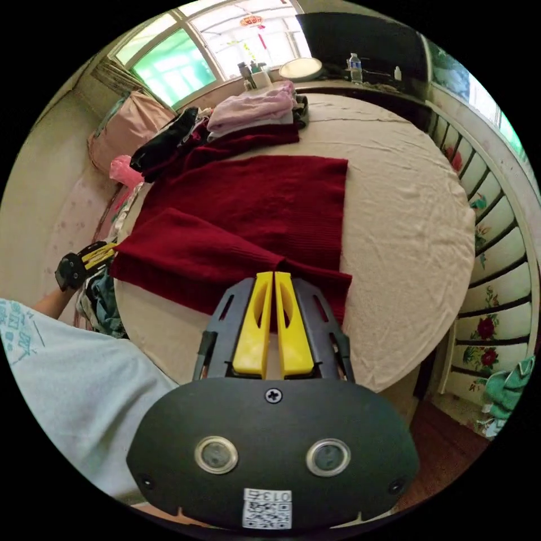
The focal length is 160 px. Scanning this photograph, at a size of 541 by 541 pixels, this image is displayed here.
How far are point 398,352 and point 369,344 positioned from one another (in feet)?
0.172

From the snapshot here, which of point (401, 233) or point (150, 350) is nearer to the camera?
point (401, 233)

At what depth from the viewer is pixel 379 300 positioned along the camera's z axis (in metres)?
0.205

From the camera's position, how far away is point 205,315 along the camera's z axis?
278 millimetres

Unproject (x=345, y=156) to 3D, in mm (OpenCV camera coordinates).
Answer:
(184, -292, 303)

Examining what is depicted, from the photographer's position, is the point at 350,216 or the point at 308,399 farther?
the point at 350,216

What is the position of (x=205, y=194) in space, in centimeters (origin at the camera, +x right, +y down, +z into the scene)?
(-17.7, -21.5, 37.1)

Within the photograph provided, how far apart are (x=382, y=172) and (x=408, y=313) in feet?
1.010

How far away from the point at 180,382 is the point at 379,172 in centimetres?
63.8

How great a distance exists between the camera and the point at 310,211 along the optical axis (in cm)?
27.0

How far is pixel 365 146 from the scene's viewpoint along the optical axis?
0.984ft

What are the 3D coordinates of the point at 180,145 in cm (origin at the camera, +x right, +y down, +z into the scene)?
(-35.1, -49.5, 42.2)

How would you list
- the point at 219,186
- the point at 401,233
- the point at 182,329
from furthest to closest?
the point at 219,186
the point at 182,329
the point at 401,233

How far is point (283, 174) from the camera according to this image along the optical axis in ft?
1.043

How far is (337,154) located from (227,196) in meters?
0.297

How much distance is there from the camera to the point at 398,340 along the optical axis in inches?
7.05

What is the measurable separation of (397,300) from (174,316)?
42.1cm

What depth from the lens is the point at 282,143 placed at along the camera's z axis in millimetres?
374

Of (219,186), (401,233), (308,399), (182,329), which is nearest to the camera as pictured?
(308,399)

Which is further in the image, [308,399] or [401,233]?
[401,233]

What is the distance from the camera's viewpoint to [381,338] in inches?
7.42

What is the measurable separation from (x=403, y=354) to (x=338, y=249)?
196mm

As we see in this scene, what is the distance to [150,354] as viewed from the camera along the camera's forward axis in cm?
29.1
